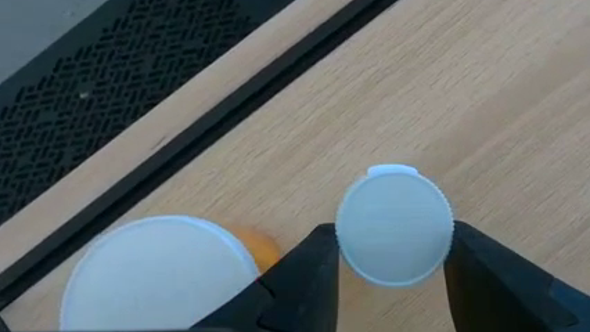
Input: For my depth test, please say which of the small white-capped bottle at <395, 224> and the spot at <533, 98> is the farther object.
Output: The spot at <533, 98>, it's more distant.
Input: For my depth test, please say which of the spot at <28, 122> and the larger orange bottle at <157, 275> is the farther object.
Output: The spot at <28, 122>, it's more distant.
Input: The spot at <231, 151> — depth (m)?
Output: Approximately 0.175 metres.
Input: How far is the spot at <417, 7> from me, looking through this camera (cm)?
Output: Maybe 17.3 centimetres.
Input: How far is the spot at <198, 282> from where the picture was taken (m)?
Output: Looks like 0.102 metres.
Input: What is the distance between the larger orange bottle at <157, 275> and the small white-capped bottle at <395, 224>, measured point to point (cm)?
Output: Looks like 5.4 centimetres.
